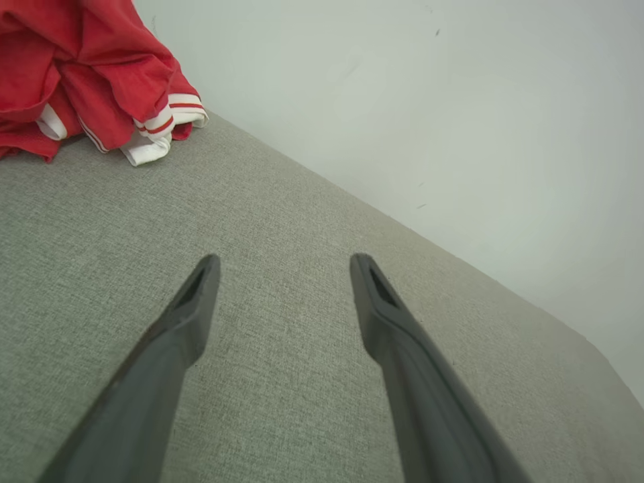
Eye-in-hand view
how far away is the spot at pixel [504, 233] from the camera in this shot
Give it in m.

0.689 m

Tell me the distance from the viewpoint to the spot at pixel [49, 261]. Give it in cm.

15.0 cm

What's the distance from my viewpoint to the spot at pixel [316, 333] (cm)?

21.8 cm

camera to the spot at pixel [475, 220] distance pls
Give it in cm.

67.2 cm

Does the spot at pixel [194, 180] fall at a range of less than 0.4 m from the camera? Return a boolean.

True

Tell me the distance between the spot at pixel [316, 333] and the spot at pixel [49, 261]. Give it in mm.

157 mm

